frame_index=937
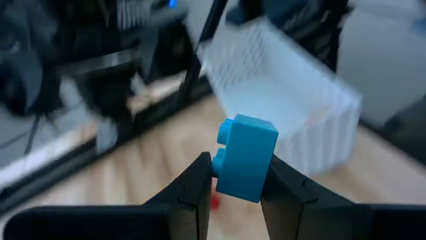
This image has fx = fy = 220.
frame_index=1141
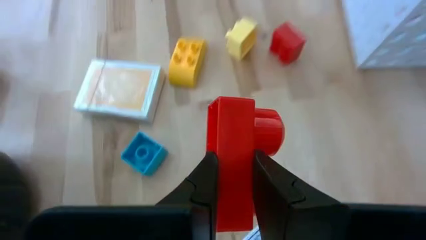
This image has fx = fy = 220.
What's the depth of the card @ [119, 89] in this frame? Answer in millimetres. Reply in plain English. Along the camera's viewing axis, the card @ [119, 89] is 246 millimetres out.
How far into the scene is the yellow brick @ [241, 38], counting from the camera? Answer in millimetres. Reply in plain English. The yellow brick @ [241, 38] sits 238 millimetres from the camera.
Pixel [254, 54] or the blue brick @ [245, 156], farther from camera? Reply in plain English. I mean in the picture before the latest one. Between pixel [254, 54] and the blue brick @ [245, 156], the more distant from the lens is pixel [254, 54].
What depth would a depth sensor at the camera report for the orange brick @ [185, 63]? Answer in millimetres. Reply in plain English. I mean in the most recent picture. The camera is separated from the orange brick @ [185, 63] by 249 millimetres.
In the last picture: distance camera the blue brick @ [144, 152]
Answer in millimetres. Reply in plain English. Seen from the camera, the blue brick @ [144, 152] lies at a depth of 223 millimetres.
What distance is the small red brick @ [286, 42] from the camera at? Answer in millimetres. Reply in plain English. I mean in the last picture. The distance from the camera to the small red brick @ [286, 42] is 231 millimetres.
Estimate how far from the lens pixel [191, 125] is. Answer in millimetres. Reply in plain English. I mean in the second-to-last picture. Along the camera's viewing axis, pixel [191, 125] is 479 millimetres out.
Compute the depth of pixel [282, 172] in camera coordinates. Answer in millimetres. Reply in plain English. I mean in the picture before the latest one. The camera sees pixel [282, 172] at a depth of 80 millimetres.
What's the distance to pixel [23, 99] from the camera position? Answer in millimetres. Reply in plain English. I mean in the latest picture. Looking through the camera, pixel [23, 99] is about 279 millimetres away.
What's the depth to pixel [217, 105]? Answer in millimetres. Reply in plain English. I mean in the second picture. Measured from the camera, pixel [217, 105] is 108 millimetres away.
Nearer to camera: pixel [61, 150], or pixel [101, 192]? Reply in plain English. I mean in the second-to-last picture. Checking pixel [61, 150] against pixel [101, 192], the one with less depth is pixel [101, 192].
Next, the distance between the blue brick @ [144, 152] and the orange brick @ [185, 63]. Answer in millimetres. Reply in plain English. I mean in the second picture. The blue brick @ [144, 152] and the orange brick @ [185, 63] are 111 millimetres apart.
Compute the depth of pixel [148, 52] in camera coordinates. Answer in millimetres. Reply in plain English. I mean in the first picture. Pixel [148, 52] is at a depth of 192 millimetres.
